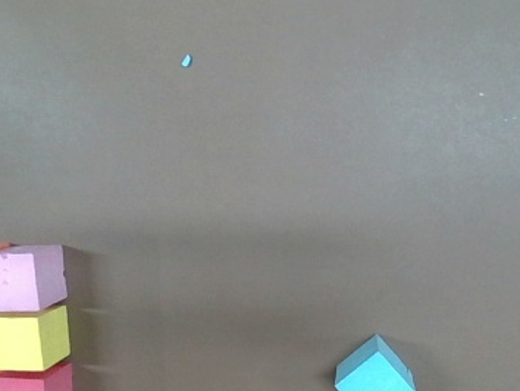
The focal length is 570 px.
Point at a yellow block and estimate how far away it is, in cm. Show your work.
Location: (24, 340)
Endpoints: (25, 313), (32, 371)
Size in the image = sqrt((32 - 25)^2 + (371 - 313)^2) = 58 px
Physical size ≈ 6.4 cm
Depth = focal length * physical size / size in the image = 570 * 6.4 / 58 = 62.9 cm
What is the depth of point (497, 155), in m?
0.579
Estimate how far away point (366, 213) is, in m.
0.602
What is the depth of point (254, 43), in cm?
58.7
